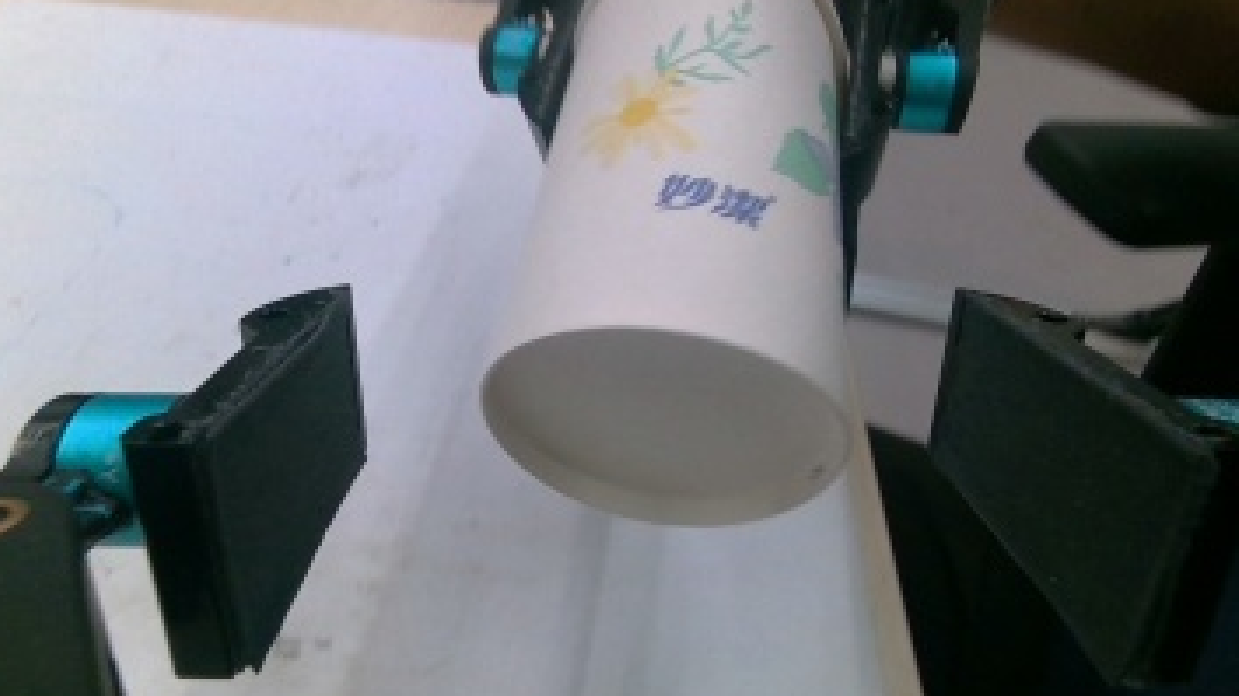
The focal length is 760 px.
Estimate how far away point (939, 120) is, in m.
0.148
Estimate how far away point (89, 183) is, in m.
0.347
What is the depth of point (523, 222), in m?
0.348
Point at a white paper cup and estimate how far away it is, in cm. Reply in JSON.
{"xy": [666, 382], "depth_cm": 10.5}
